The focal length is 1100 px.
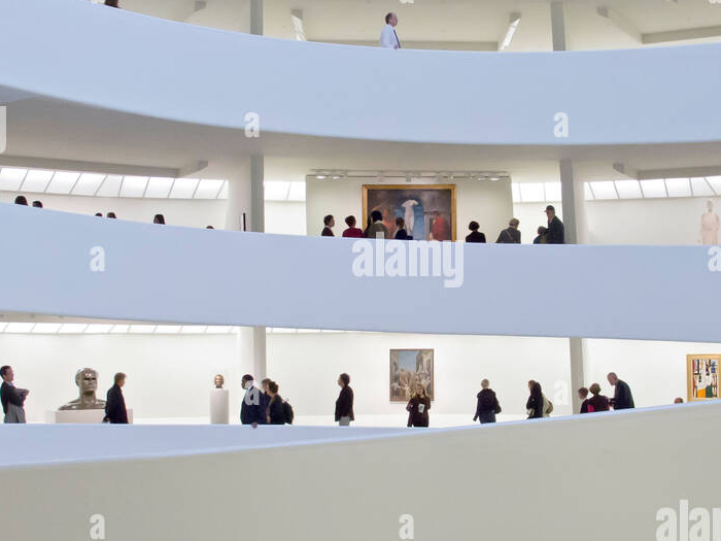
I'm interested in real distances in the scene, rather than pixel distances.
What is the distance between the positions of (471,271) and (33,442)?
6.99m

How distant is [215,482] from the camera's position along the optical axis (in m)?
6.07

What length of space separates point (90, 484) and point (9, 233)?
893cm

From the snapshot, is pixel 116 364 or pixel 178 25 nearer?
pixel 178 25

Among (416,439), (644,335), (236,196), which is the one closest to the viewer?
(416,439)

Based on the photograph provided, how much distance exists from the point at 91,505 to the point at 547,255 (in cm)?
1216

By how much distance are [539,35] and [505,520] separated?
756 inches

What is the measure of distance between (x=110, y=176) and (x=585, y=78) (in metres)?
12.2

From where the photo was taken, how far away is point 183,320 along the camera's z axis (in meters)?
16.3

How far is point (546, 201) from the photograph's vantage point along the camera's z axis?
88.7ft

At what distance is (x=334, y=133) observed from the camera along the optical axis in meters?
18.2

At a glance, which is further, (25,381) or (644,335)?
(25,381)

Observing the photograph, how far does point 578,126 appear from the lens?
18328 millimetres

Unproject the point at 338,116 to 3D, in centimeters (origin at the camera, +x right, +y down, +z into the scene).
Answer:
(-36, -253, 1827)

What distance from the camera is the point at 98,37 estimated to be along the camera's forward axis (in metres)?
16.5

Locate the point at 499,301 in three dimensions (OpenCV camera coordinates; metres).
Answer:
(2.19, 0.49, 17.29)

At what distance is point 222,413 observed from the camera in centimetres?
2133

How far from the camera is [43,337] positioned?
79.9ft

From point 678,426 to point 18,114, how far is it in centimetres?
1344

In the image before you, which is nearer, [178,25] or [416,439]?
[416,439]

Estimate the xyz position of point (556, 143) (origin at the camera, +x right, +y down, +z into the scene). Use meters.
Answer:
(3.32, -2.14, 18.52)

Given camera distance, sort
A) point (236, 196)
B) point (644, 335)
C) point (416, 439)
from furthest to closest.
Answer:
1. point (236, 196)
2. point (644, 335)
3. point (416, 439)

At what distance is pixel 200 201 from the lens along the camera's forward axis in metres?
26.1
